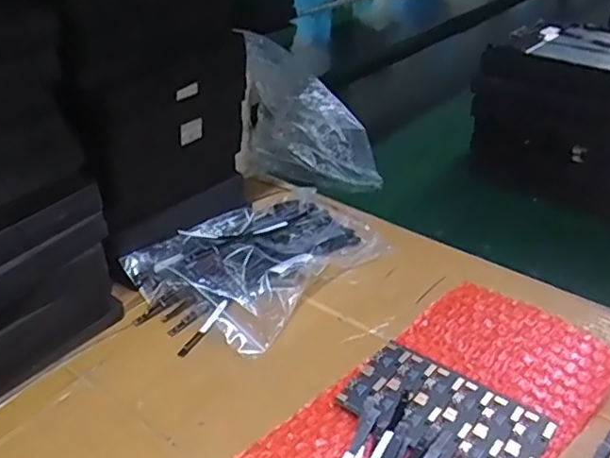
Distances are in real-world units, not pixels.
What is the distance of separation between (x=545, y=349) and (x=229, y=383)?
0.239 metres

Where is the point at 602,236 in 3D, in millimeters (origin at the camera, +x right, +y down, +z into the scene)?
(362, 9, 743)

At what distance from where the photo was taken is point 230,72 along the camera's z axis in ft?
1.826

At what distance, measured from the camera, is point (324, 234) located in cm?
58.8

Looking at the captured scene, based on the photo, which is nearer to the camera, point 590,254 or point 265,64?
point 265,64

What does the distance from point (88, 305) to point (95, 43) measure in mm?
195

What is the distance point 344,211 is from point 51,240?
1.076 feet

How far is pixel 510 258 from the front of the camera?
34.02 inches

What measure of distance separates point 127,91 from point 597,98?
1.597ft

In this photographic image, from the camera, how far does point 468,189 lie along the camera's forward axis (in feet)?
2.743

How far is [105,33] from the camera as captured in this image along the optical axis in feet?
1.419

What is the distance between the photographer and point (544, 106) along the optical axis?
2.326 ft

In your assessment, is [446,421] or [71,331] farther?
[71,331]

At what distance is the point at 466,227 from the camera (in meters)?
0.882

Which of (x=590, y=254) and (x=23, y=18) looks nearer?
(x=23, y=18)

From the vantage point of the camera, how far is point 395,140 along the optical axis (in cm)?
94.1

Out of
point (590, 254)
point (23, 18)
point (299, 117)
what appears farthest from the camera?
point (590, 254)

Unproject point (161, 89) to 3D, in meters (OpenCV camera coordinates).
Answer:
(-0.118, -0.115, 0.504)

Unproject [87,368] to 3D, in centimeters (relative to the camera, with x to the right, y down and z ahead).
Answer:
(-16.3, 10.5, 46.0)

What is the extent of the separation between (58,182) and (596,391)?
0.400m

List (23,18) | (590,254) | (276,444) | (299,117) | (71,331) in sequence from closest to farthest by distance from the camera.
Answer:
(23,18), (276,444), (71,331), (299,117), (590,254)

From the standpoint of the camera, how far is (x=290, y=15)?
1435mm

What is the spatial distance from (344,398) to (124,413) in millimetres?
155
